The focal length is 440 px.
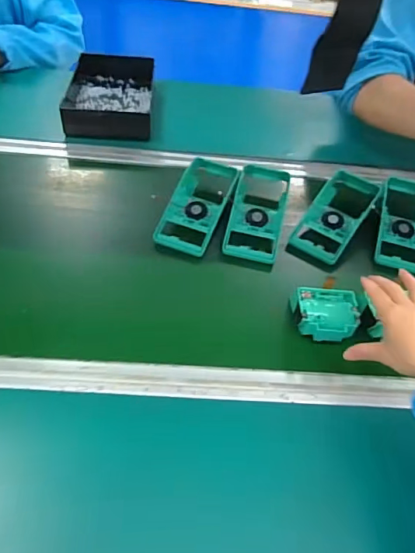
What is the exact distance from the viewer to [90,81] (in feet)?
3.12

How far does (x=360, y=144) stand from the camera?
89.3 cm

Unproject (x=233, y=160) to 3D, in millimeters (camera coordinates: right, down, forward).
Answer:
(47, -212, 802)

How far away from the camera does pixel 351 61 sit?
0.843ft

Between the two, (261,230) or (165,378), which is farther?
(261,230)

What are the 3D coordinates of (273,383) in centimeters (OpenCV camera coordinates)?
(7.6, 12.4, 50.9)

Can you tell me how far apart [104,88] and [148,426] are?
0.71 metres

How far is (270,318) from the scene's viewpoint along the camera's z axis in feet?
2.87

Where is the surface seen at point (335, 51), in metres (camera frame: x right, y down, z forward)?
(0.072, -0.127, 0.248)

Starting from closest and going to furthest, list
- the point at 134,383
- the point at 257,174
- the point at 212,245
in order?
the point at 134,383, the point at 212,245, the point at 257,174

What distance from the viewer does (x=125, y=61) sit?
0.95 meters

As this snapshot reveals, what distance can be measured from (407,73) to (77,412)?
2.869 feet

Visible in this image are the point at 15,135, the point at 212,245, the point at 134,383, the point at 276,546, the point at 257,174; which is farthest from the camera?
the point at 15,135

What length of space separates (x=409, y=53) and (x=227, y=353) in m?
0.64

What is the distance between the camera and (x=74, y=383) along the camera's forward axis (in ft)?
1.60

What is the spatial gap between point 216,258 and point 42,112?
0.66 meters

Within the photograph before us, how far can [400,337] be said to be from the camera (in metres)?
0.43

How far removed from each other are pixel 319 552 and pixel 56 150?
34.10 inches

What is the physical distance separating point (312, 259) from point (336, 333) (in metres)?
0.17

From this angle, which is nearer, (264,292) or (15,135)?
(264,292)

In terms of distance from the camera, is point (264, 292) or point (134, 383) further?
point (264, 292)

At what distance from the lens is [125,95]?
3.009 ft

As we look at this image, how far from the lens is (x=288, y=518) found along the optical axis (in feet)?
2.70
